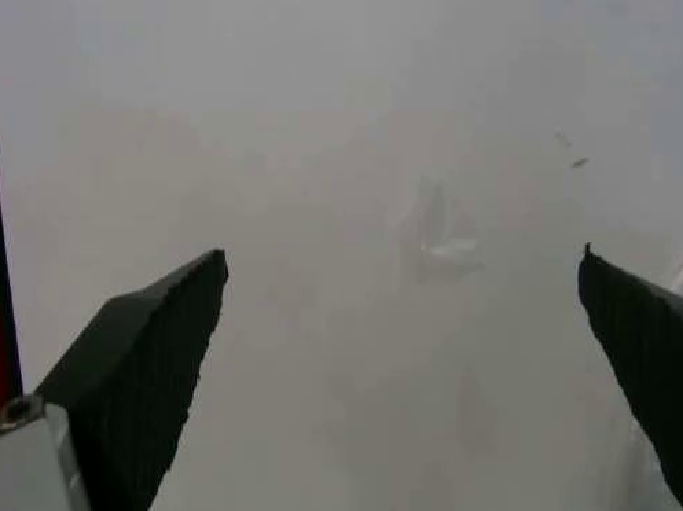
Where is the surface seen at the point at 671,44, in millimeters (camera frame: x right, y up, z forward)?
(254, 122, 331)

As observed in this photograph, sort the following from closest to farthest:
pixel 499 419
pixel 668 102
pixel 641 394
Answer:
pixel 641 394, pixel 668 102, pixel 499 419

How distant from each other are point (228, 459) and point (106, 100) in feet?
0.950

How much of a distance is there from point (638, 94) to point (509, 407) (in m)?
0.227

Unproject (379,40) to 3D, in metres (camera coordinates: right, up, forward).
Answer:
(0.033, 0.132, 0.369)

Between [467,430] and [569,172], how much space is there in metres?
0.199

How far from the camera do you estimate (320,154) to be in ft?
1.297

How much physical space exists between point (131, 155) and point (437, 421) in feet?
1.131

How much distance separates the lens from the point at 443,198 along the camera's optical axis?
0.384m

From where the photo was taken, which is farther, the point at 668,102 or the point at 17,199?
the point at 17,199

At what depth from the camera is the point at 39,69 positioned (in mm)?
426

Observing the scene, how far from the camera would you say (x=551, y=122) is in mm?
357

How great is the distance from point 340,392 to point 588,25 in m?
0.319

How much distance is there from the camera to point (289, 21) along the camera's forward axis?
378mm

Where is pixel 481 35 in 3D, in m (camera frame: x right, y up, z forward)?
(0.113, 0.132, 0.354)

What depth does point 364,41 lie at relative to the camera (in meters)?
0.371

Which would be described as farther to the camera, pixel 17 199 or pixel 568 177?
pixel 17 199

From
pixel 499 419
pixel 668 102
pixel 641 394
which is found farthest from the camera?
pixel 499 419

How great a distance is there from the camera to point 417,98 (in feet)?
1.221

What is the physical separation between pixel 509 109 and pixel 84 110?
0.380 metres

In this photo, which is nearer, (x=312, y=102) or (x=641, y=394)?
(x=641, y=394)

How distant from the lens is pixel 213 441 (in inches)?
18.59

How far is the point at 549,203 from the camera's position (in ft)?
1.211
